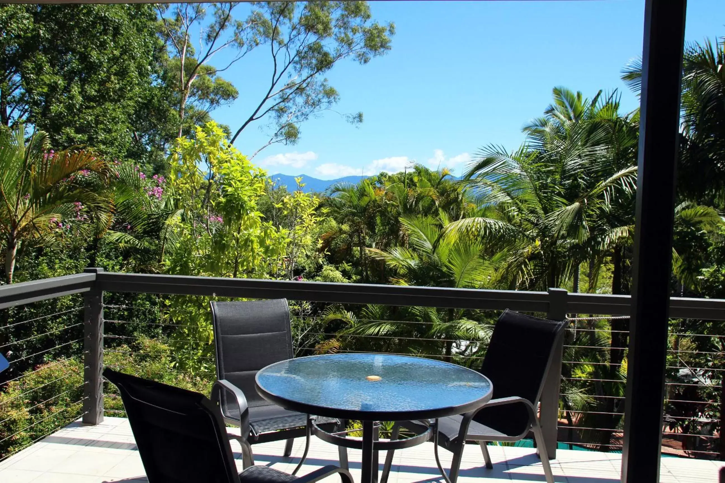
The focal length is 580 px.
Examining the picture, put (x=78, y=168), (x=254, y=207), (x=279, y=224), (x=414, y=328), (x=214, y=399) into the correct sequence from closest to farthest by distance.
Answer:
(x=214, y=399) < (x=254, y=207) < (x=78, y=168) < (x=414, y=328) < (x=279, y=224)

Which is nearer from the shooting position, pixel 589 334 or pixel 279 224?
pixel 589 334

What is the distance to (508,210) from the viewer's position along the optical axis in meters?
11.9

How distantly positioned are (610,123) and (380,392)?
35.9 ft

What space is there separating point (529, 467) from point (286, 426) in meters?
1.50

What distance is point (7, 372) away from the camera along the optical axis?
1008 centimetres

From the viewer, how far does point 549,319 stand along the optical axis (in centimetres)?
315

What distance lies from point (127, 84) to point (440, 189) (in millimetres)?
9239

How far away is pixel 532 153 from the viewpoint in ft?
40.2

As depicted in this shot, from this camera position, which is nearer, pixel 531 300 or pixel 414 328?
pixel 531 300

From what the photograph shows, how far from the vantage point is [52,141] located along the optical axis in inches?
587

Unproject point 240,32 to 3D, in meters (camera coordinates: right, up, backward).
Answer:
(-4.60, 7.93, -21.80)

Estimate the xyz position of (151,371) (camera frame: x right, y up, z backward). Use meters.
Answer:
(-3.26, -2.02, -8.90)

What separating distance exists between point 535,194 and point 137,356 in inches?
323

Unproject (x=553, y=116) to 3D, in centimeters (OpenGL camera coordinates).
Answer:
(474, 309, -1429)

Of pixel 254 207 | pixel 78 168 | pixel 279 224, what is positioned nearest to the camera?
pixel 254 207

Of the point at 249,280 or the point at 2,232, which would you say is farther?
the point at 2,232

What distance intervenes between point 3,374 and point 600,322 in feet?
37.8

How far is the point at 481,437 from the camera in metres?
2.60

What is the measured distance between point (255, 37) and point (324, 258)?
32.5ft

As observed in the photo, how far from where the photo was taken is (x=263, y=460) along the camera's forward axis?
3.36 m

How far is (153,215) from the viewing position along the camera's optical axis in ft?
41.4

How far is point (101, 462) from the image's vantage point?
10.7ft
